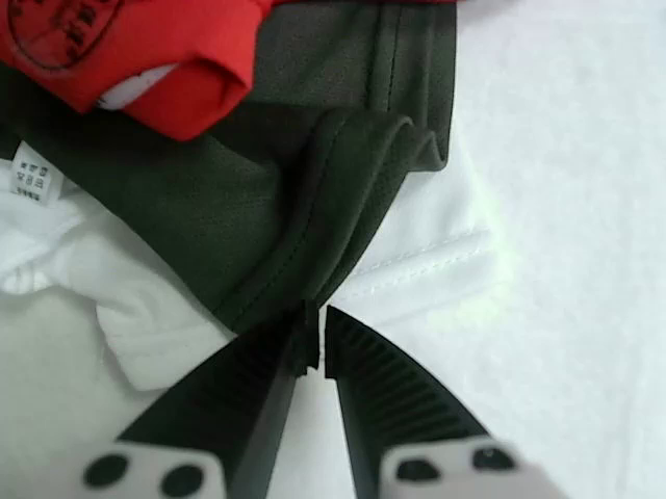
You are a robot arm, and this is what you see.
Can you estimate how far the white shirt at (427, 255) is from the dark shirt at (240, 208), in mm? ~56 mm
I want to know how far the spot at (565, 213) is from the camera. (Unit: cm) ~14.1 cm
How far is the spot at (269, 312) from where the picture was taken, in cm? ~13.1 cm
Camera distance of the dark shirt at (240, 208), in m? ~0.133 m
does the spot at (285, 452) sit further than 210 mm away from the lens no
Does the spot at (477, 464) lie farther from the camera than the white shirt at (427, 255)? no
